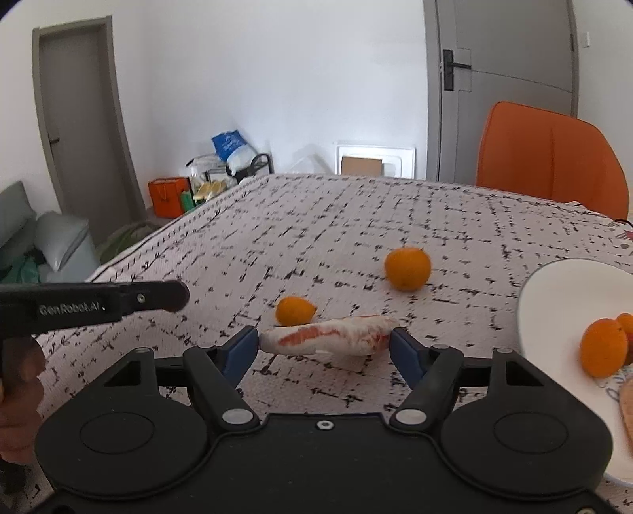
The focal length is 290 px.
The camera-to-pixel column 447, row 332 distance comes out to 19.4 centimetres.
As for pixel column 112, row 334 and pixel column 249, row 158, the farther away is pixel column 249, row 158.
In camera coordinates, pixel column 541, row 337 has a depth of 15.0 centimetres.
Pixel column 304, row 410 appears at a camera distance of 15.5 centimetres.
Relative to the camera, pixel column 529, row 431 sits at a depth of 4.3 centimetres.
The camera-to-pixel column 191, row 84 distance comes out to 171.3 centimetres.
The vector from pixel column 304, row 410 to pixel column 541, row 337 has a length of 15.7 centimetres.
